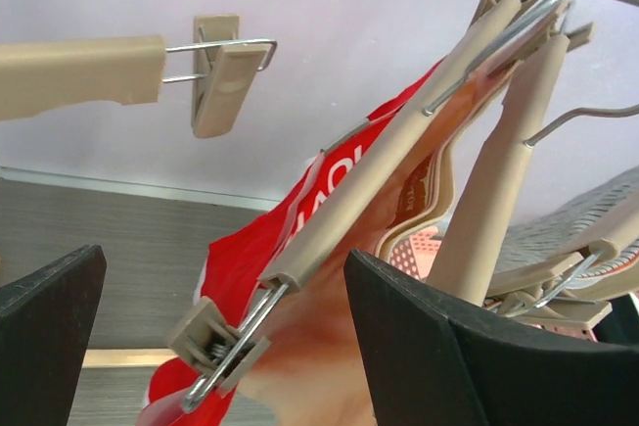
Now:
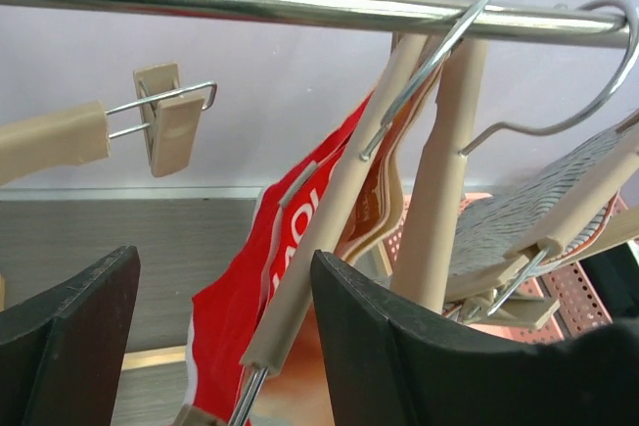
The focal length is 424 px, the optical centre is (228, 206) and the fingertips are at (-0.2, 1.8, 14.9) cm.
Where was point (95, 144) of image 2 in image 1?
[148, 83]
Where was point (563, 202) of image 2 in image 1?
[613, 212]
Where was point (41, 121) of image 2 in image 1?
[99, 45]
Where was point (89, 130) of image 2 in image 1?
[146, 64]
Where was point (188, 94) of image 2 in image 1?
[249, 45]
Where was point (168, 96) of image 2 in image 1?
[228, 44]
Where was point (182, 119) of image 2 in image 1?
[238, 73]
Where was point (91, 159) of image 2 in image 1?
[140, 100]
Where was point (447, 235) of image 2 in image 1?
[499, 228]
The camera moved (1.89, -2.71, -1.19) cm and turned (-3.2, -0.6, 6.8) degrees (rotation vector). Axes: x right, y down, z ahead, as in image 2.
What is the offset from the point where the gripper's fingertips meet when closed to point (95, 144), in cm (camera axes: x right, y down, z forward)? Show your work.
Match in image 1: (148, 83)
Lens distortion: small
Corrected for the turn = (148, 83) rotated by (3.2, 0.6, -6.8) degrees = (136, 68)
Parallax in y = 68 - 144 = -76 px
Pixels from centre = 68 - 206 = -138 px
Depth = (focal length * move down - pixels from centre * move ahead) / parallax = (424 * (-2.71) - (-138) * (-1.19)) / (-76) = (-1149.04 - 164.22) / (-76) = -1313.26 / (-76) = 17.3 cm
Right of the camera = (x - centre x) * depth / focal length = (95 - 228) * 17.3 / 424 = -5.4 cm
Down from the camera = (y - centre y) * depth / focal length = (144 - 206) * 17.3 / 424 = -2.5 cm
Offset = (right, down, depth) - fingertips = (-5.4, -2.5, 17.3) - (-0.2, 1.8, 14.9) = (-5.2, -4.3, 2.4) cm
Would the fingertips close on that exact spot? no
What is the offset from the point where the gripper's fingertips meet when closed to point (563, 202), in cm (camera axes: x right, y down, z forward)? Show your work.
Match in image 1: (613, 212)
Lens distortion: small
Corrected for the turn = (613, 212) rotated by (3.2, 0.6, -6.8) degrees = (619, 142)
Parallax in y = 142 - 202 = -60 px
Pixels from centre = 142 - 206 = -64 px
Depth = (focal length * move down - pixels from centre * move ahead) / parallax = (424 * (-2.71) - (-64) * (-1.19)) / (-60) = (-1149.04 - 76.16) / (-60) = -1225.2 / (-60) = 20.4 cm
Right of the camera ~ 16.3 cm
Down from the camera ~ -0.2 cm
Offset = (right, down, depth) - fingertips = (16.3, -0.2, 20.4) - (-0.2, 1.8, 14.9) = (16.5, -2.0, 5.5) cm
Would the fingertips close on that exact spot? no
